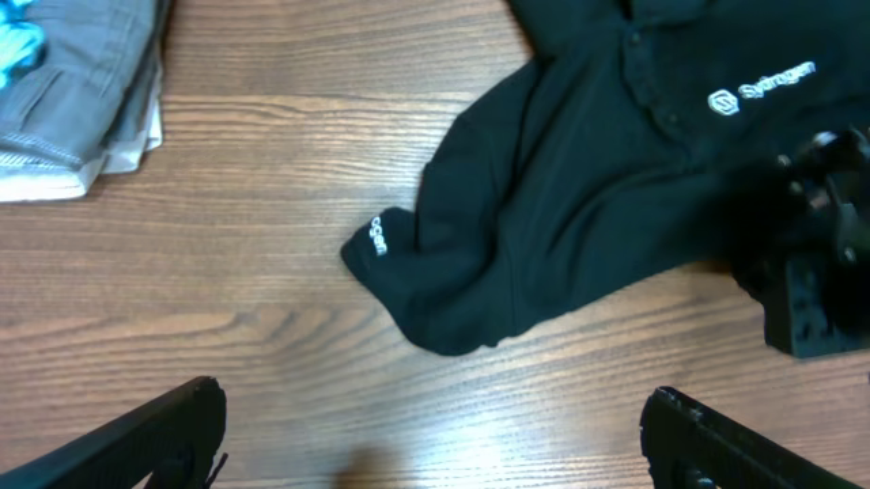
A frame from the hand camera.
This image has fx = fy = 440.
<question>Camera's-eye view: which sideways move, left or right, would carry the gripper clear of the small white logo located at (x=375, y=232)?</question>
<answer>right</answer>
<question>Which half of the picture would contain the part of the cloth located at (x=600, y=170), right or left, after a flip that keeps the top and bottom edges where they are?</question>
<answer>left</answer>
